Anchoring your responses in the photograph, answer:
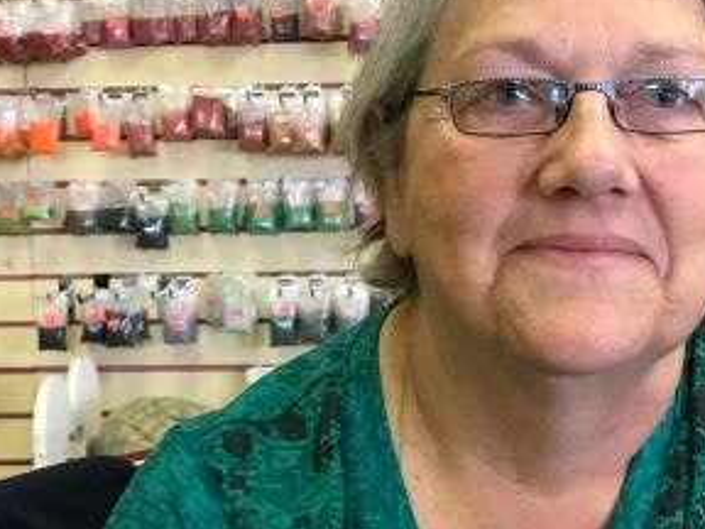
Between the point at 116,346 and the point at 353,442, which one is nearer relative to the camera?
the point at 353,442

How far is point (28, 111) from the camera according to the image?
4326mm

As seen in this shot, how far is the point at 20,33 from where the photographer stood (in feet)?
14.1

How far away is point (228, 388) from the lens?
444 cm

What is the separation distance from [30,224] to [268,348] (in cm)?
73

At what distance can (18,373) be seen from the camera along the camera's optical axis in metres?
4.46

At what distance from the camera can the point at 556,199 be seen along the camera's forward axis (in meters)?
1.30

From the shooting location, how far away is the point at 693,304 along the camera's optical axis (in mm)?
1311

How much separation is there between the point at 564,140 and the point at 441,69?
0.43 feet

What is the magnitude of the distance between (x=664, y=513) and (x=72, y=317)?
3213 millimetres

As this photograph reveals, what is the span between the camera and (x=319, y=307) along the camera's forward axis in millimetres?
4232

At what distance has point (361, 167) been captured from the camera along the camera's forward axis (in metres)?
1.51

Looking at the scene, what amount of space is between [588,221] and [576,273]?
5cm

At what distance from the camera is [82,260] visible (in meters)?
4.42

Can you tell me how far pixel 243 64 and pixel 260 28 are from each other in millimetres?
133

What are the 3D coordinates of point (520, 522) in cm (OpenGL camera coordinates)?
(14, -22, -135)

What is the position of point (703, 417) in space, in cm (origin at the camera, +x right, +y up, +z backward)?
(30, -13, -136)

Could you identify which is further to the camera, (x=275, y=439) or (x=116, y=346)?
(x=116, y=346)

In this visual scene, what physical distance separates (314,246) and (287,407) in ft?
9.69

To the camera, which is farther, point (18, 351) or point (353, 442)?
point (18, 351)

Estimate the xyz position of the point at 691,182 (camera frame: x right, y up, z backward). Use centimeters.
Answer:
(28, 7, -132)
